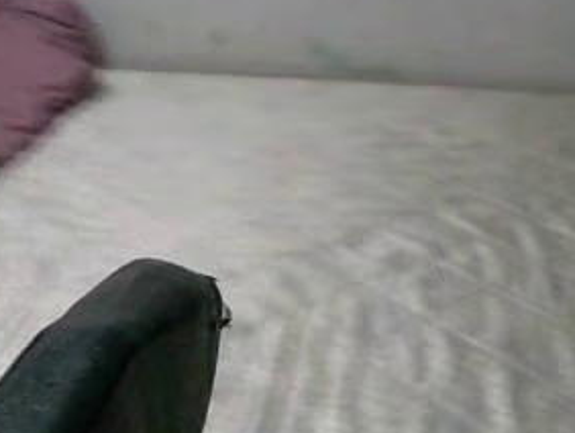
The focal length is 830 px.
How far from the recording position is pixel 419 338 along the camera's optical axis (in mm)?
821

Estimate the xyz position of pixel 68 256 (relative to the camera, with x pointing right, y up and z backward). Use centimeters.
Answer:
(-24.3, -4.7, -100.0)

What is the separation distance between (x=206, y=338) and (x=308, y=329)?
75.5 centimetres

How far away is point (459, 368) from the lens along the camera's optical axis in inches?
30.57

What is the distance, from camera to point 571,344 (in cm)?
80.2

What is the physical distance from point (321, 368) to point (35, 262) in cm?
37.8

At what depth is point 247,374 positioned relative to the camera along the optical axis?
2.574 ft

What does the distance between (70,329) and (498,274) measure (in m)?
0.888

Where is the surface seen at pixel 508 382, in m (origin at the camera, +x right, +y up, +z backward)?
(0.204, -0.155, -0.751)

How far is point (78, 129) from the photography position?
1.364m

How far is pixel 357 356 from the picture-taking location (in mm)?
801

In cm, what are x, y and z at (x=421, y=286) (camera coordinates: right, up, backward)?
(14.7, -7.8, -90.9)

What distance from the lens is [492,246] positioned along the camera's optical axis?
98.6 centimetres

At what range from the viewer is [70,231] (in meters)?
1.052

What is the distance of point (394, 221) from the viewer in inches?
41.54
